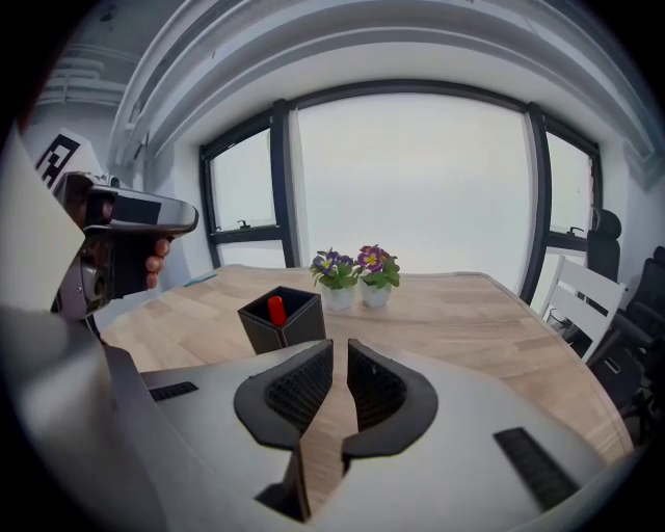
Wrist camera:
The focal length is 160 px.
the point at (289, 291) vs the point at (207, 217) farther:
point at (207, 217)
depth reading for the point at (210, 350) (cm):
24.5
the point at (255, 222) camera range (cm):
111.5
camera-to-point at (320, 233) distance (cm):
101.5
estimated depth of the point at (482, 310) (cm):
30.8
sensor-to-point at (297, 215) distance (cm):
100.6
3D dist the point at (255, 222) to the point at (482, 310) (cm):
137.7
